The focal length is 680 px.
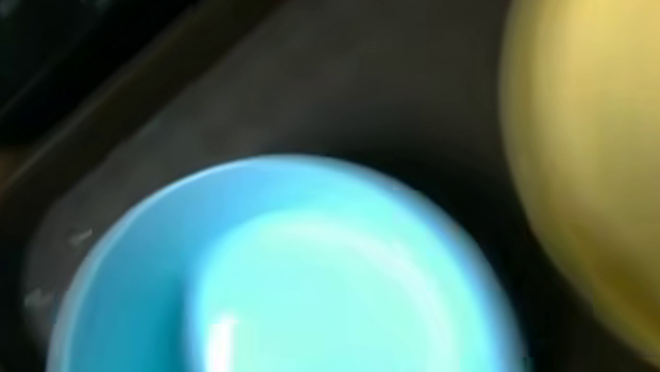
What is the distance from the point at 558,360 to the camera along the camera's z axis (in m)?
0.207

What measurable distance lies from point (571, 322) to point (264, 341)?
0.315 feet

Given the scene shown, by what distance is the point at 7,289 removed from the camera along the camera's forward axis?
0.754ft

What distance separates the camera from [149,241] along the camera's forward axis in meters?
0.191

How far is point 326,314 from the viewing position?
21.6cm

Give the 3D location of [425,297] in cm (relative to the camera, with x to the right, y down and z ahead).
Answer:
(2.9, 3.4, 20.7)

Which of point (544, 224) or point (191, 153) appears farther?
point (191, 153)

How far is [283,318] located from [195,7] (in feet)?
0.340

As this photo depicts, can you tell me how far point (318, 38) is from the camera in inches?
8.82

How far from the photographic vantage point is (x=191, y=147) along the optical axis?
0.748 ft

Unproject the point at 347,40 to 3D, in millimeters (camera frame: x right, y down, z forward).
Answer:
(6, -47, 223)

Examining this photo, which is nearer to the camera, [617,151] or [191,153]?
[617,151]

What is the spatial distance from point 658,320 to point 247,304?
0.124 meters

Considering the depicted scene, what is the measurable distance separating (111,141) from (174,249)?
5.1 centimetres

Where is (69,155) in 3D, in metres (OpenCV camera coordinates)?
(-0.087, -0.010, 0.226)

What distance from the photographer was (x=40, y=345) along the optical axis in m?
0.230

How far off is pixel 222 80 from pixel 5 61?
0.268 feet

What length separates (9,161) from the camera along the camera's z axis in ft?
0.737

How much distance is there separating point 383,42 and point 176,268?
98 mm

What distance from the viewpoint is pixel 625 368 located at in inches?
8.05
